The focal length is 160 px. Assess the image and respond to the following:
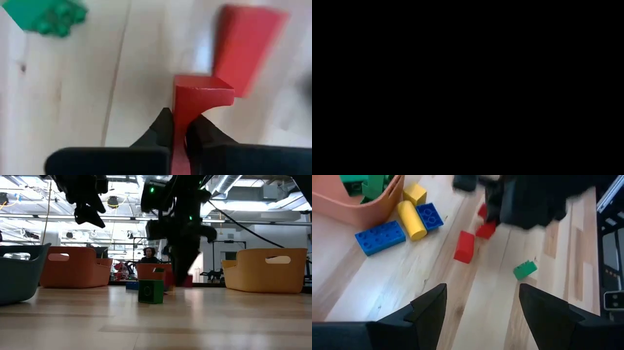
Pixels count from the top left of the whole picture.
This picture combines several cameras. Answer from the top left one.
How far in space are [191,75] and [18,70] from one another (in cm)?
13.9

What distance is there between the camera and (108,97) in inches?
5.03

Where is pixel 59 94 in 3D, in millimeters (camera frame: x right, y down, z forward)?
(-81, 5, 129)

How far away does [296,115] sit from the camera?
12.2 cm

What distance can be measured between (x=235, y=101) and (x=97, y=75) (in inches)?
4.34

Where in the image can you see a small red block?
[198,97]

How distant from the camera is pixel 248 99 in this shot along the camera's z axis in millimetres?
122

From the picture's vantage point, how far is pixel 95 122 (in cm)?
13.3

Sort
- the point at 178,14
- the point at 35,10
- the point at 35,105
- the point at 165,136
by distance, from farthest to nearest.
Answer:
the point at 35,105, the point at 178,14, the point at 35,10, the point at 165,136

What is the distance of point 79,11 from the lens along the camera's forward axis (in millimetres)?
106

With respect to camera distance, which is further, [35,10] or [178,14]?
[178,14]

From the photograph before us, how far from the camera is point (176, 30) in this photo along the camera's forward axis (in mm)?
115

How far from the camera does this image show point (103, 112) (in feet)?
0.429

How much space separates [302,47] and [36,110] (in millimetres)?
214

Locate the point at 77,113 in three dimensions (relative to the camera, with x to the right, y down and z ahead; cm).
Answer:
(-6.7, 2.2, 13.2)

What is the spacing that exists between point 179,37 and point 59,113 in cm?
11.6

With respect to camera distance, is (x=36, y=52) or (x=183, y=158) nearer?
(x=183, y=158)

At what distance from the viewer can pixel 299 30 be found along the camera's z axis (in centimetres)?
11.0
